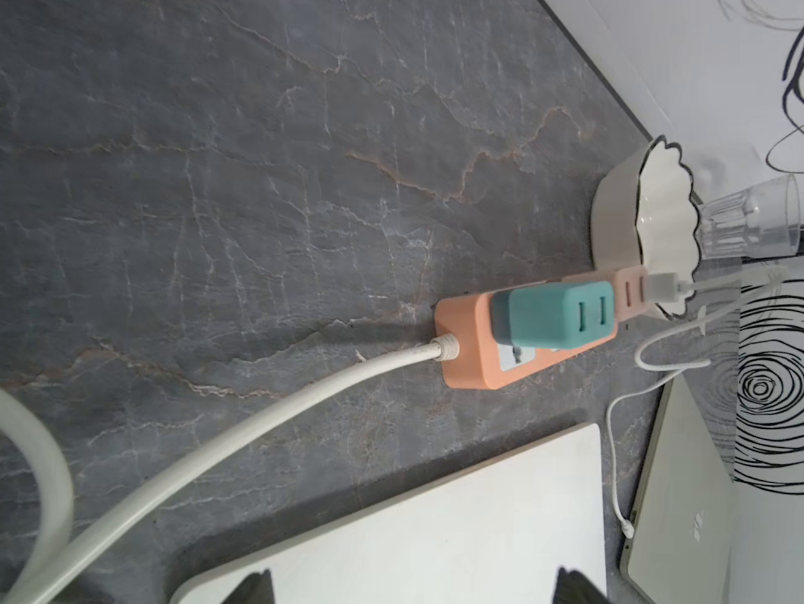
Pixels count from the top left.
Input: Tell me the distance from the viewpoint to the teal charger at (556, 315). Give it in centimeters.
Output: Around 18.3 cm
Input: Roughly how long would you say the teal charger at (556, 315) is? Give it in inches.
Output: Around 2.3 in
